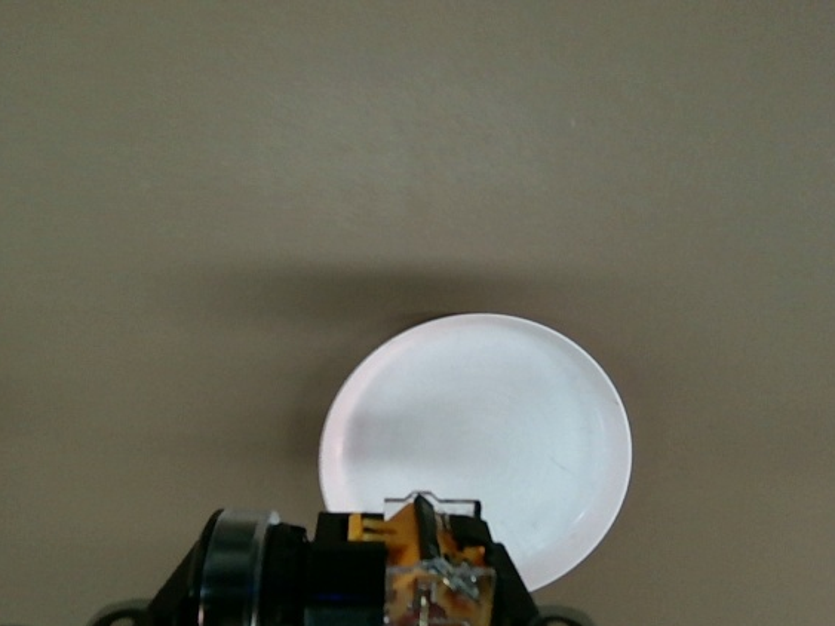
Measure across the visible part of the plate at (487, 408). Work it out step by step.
Real size: about 18.2 cm
Edge pixels: (346, 381), (625, 493)
Size in the image = sqrt((625 - 346)^2 + (493 - 381)^2) = 301 px
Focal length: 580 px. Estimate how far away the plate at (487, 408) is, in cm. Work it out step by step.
Distance = focal length * real size / size in the image = 580 * 18.2 / 301 = 35.1 cm
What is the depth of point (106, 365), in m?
0.35
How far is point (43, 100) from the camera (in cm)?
31.5
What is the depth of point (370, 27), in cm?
30.6
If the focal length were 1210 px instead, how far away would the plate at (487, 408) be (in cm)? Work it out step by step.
Distance = focal length * real size / size in the image = 1210 * 18.2 / 301 = 73.2 cm
